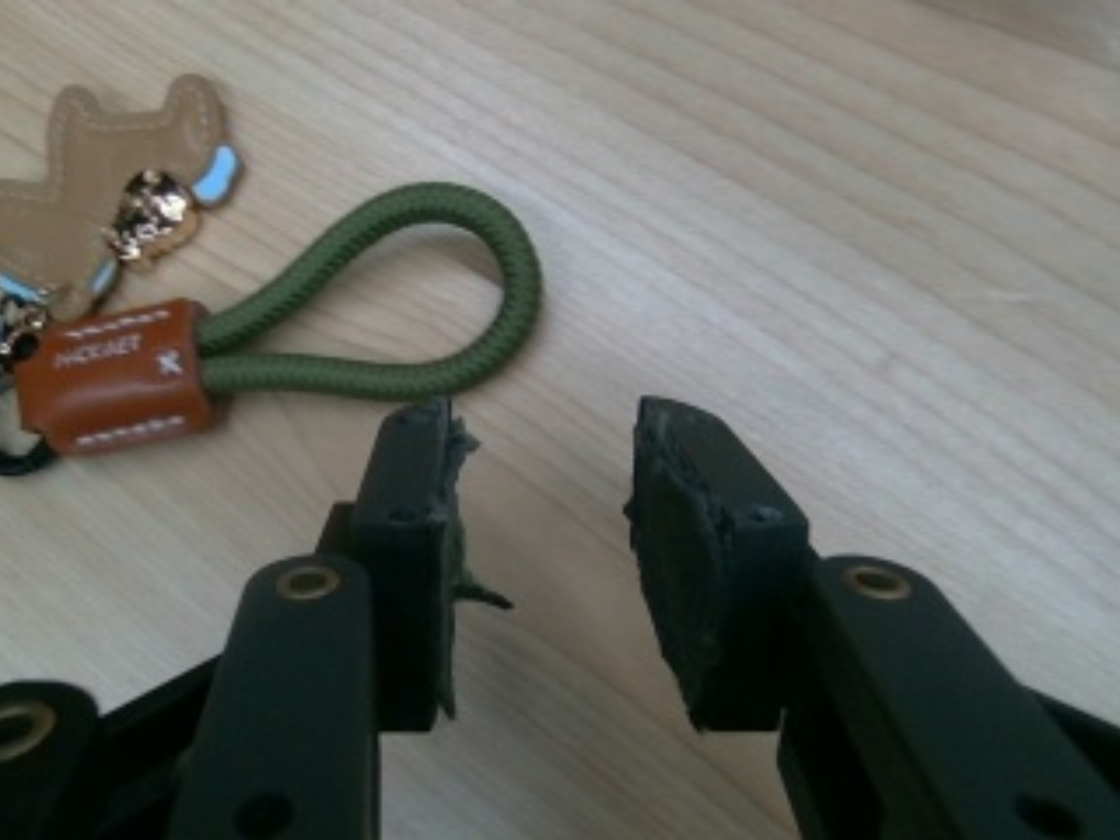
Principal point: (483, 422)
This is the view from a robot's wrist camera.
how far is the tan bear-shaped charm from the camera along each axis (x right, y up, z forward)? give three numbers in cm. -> [-6.7, 5.1, 15.1]
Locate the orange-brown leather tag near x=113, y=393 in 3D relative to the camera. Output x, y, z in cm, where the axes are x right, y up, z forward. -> [-6.7, 0.5, 13.7]
